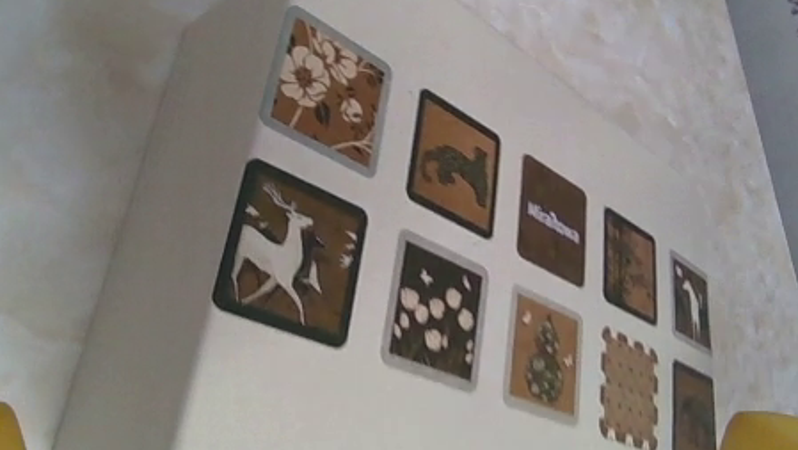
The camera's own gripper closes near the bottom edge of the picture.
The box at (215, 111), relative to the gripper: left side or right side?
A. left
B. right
A.
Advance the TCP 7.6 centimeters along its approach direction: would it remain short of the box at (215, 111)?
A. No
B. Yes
B.
